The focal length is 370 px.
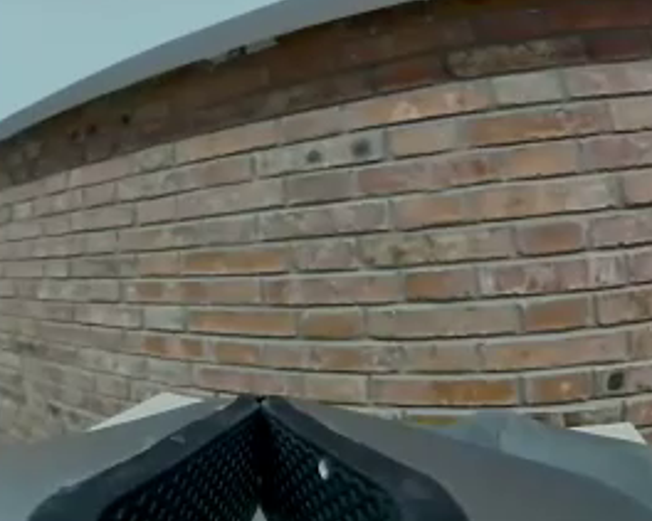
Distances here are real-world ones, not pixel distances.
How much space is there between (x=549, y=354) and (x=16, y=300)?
1330 mm

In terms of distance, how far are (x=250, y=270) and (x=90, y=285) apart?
0.454 meters

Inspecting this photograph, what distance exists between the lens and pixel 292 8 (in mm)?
518

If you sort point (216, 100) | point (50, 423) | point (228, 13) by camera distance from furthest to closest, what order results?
1. point (50, 423)
2. point (216, 100)
3. point (228, 13)

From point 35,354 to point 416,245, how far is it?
3.505 ft

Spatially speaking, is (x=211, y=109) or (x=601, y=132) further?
(x=211, y=109)

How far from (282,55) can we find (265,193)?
0.269 metres

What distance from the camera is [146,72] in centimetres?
64.6

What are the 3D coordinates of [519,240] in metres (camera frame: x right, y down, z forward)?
(0.302, -0.026, 0.566)

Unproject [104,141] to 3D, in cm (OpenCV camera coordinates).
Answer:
(-52.9, -28.3, 77.1)

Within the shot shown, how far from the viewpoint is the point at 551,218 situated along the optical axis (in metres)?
0.551

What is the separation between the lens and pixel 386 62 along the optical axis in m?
0.596

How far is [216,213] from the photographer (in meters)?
0.700

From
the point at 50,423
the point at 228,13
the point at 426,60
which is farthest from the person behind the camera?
the point at 50,423

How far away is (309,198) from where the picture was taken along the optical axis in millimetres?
649

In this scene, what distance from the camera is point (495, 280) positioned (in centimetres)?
57.9

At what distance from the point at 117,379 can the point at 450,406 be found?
28.57 inches

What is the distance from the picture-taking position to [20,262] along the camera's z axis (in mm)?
889

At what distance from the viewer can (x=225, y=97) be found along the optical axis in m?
0.678

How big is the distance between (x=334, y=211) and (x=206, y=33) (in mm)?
382

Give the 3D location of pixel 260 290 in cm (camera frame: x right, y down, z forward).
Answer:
(-11.9, 5.6, 68.4)

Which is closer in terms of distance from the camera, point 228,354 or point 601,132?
point 601,132

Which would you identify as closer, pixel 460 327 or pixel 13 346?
pixel 460 327
